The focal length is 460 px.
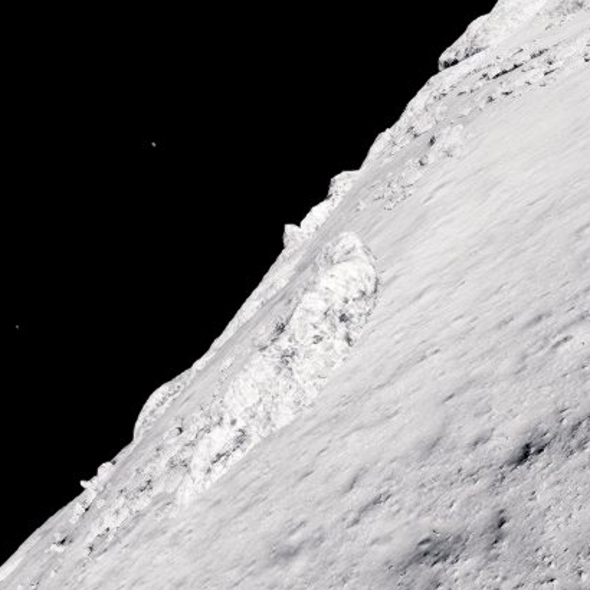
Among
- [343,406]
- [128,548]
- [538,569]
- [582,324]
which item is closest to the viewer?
[538,569]

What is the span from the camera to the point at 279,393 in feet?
54.1

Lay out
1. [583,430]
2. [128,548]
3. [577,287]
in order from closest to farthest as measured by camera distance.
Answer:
[583,430]
[577,287]
[128,548]

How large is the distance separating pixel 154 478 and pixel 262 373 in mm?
7758

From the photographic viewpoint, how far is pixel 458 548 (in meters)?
7.19

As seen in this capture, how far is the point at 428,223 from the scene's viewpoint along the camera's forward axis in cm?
2231

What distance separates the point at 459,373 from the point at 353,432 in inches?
130

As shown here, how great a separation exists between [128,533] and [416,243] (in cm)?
1710

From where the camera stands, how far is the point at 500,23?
2772 inches

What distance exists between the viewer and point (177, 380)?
1452 inches

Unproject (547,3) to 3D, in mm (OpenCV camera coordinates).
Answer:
(36126, -41829, 66622)

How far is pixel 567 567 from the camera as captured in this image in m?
5.73

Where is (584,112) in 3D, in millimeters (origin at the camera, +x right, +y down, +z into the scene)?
(12874, -8112, 20806)

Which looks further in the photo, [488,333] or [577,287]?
[488,333]

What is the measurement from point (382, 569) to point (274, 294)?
23.9m

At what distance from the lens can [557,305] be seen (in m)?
10.9

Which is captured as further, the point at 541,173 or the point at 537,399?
the point at 541,173

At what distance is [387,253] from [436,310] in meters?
7.64

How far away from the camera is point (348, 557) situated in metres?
8.79

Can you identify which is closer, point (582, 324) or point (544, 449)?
point (544, 449)

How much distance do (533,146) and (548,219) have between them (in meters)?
8.07

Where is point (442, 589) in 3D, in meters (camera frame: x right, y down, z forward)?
(2.11, 4.23, 6.77)

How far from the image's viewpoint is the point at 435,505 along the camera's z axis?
27.4 feet
